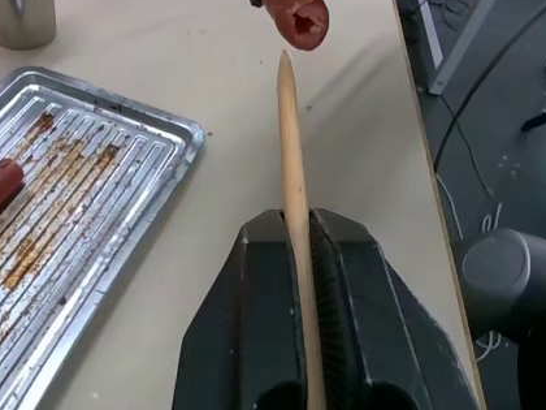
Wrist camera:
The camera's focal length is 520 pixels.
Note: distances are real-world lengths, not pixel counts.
Going straight from point <320, 124> to point <410, 310> covers 11.8 inches.
From the lens, point <267, 1> is about 6.9 inches away.
The range from the camera to point <70, 253> is 10.4 inches.
Judging by eye, point <320, 124> is 14.2 inches from the camera.
Seen from the camera, point <358, 270> lies at a depth of 2.9 inches.
Point <410, 310> sits 2.7 inches from the camera.
